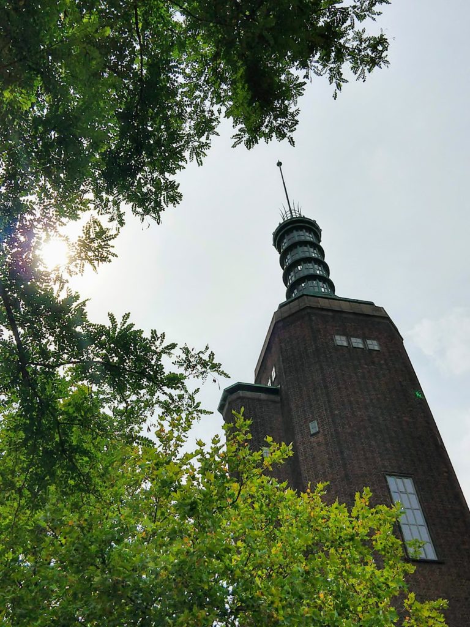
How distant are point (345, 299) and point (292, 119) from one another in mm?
23094

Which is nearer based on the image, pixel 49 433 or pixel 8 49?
pixel 8 49

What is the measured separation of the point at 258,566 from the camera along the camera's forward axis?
9.30m

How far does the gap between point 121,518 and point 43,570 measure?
144 centimetres

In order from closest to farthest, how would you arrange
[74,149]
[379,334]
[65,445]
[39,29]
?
[39,29], [74,149], [65,445], [379,334]

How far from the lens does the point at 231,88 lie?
631cm

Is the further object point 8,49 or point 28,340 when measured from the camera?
point 28,340

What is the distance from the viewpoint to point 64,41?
4754 mm

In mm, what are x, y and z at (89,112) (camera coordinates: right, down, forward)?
(-1574, -2162, 5414)

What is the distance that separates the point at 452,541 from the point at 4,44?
2143 centimetres

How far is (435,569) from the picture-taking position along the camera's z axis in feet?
60.3

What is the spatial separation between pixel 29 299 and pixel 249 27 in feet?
14.3

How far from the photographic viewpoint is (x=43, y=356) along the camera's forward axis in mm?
7012

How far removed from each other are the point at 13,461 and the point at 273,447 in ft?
17.5

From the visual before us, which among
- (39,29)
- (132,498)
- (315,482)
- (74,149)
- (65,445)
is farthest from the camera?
(315,482)

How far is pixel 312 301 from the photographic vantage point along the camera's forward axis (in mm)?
27938

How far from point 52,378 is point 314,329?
67.1 ft

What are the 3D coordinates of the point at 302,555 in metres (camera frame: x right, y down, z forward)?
(1.31, 4.74, 9.83)

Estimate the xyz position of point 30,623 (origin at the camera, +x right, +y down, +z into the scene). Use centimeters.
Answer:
(-293, 443, 718)

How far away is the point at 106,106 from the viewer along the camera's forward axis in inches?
218

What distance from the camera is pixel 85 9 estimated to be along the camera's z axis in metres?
5.29

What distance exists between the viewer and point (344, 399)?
76.6 ft
